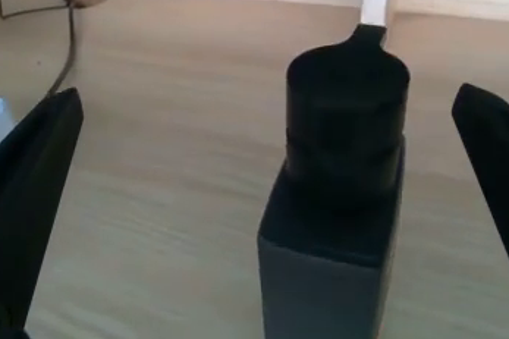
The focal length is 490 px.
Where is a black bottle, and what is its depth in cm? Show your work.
Position in the image: (330, 214)
Endpoints: (274, 187), (398, 205)
Span in pixels = sqrt((398 - 274)^2 + (205 - 187)^2) = 125 px
True span: about 3.4 cm
Depth = focal length * true span / span in pixels = 490 * 3.4 / 125 = 13.3 cm
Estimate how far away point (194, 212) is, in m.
0.29
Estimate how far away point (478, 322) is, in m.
0.21
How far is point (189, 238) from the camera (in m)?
0.27
